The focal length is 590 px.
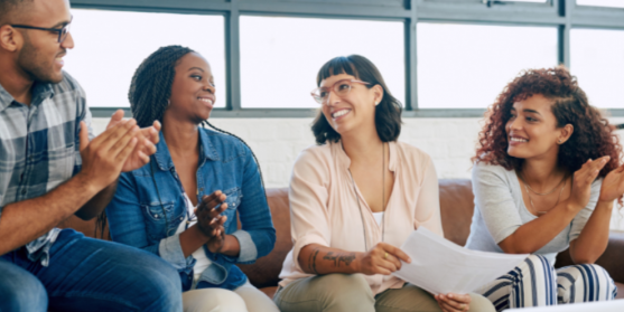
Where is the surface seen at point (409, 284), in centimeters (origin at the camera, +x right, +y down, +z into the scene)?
(30, 39, 179)

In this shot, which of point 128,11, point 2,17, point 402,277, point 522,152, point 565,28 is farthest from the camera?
point 565,28

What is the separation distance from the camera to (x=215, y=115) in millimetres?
2906

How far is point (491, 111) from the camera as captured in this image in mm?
2147

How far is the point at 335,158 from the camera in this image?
190 centimetres

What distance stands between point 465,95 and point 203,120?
2072mm

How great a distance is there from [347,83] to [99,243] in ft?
2.93

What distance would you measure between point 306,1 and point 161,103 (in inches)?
59.3

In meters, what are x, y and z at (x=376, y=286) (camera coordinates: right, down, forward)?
(0.20, 0.39, 1.78)

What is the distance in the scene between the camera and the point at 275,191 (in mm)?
2370

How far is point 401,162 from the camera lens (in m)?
1.92

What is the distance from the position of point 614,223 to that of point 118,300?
3158 mm

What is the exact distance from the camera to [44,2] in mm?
1368

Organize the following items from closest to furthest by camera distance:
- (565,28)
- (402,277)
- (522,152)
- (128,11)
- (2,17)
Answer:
(2,17) < (402,277) < (522,152) < (128,11) < (565,28)

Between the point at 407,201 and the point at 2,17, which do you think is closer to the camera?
the point at 2,17

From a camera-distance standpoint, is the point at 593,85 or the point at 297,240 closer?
the point at 297,240

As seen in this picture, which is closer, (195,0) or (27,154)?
(27,154)

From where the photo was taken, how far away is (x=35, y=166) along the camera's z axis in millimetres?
1414

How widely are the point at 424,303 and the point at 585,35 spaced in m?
2.69

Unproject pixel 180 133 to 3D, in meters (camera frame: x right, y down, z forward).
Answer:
(-0.41, -0.07, 1.85)

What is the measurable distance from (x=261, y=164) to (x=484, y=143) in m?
1.22

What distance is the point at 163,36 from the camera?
9.62ft

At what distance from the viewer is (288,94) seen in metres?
3.16
